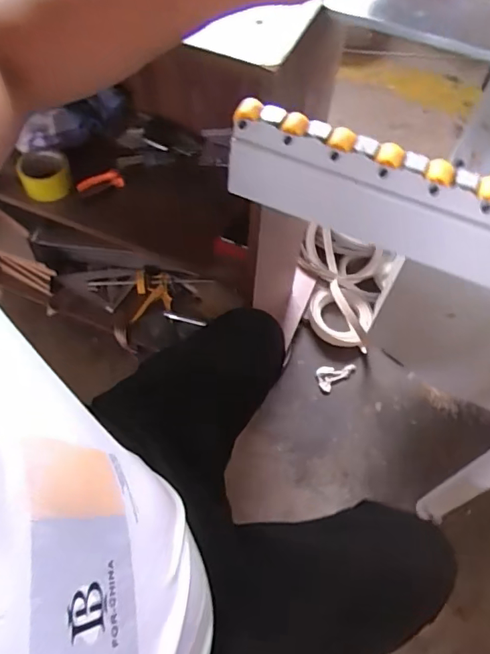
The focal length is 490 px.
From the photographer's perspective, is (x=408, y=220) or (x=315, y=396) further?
(x=315, y=396)

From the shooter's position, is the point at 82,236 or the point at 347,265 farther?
the point at 347,265

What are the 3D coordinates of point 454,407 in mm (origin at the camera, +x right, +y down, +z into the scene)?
(539, 205, 1261)

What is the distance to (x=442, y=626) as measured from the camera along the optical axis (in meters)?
1.040

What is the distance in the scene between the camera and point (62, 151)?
0.939 metres

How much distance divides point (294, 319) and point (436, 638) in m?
0.787

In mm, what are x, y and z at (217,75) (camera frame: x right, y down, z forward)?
(-54, -489, 955)

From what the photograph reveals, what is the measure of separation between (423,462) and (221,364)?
0.687 metres

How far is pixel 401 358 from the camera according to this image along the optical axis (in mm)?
1144

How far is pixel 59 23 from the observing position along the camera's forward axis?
39.0 centimetres

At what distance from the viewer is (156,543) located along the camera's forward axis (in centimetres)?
38.0

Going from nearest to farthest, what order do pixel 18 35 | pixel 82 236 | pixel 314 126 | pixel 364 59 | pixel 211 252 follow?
pixel 18 35 → pixel 314 126 → pixel 211 252 → pixel 82 236 → pixel 364 59

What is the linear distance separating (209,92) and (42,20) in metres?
0.671

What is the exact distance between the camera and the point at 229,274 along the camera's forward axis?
0.904m

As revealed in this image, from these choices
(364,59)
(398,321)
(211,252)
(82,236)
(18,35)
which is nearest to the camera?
(18,35)

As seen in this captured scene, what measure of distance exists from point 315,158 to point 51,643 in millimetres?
436

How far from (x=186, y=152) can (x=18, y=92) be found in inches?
23.67

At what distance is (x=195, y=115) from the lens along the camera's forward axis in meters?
1.067

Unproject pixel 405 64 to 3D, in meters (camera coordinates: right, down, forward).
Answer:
(0.623, -1.014, 1.900)

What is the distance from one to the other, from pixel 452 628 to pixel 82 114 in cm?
129.0

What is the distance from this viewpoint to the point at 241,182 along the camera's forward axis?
0.538 meters

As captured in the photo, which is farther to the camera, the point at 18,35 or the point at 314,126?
the point at 314,126

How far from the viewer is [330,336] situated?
1324 millimetres
